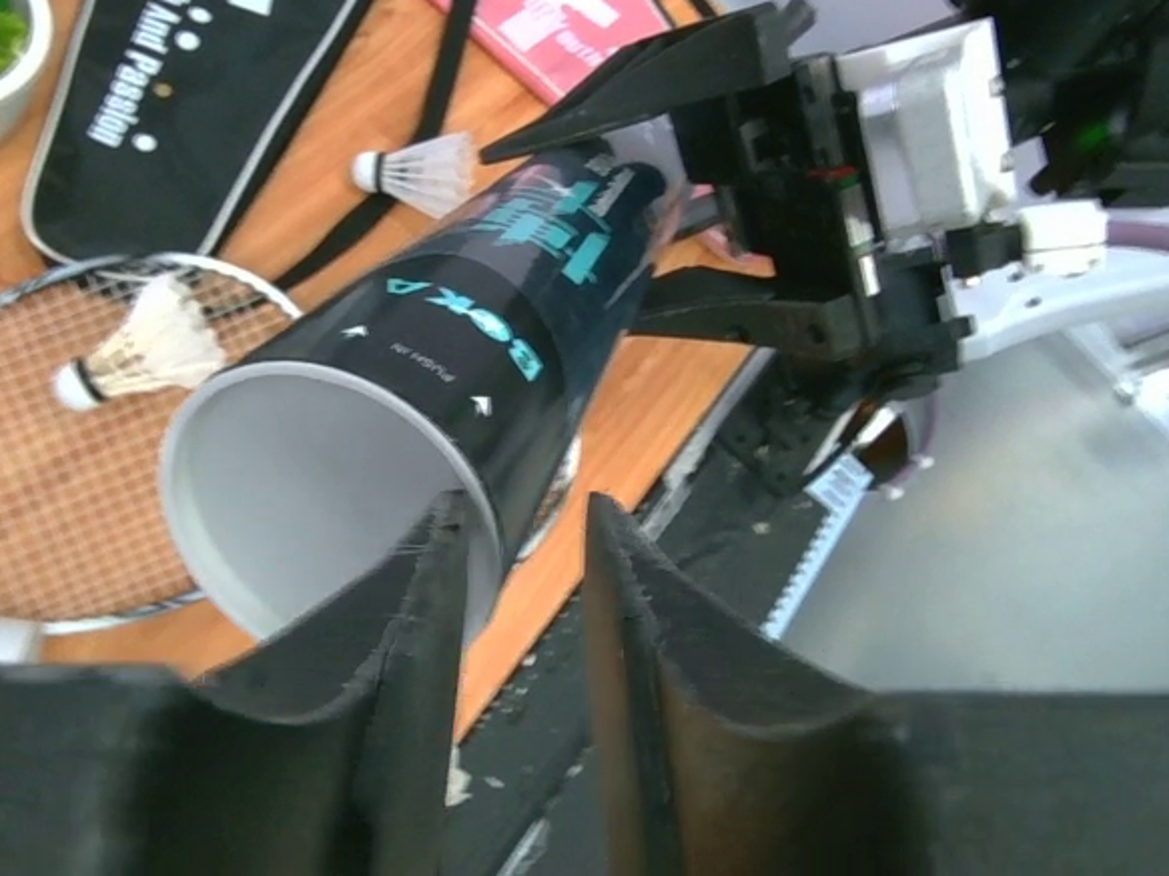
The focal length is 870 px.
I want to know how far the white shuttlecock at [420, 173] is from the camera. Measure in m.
0.557 metres
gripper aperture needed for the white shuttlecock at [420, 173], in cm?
4.3 centimetres
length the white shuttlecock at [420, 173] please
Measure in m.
0.070 metres
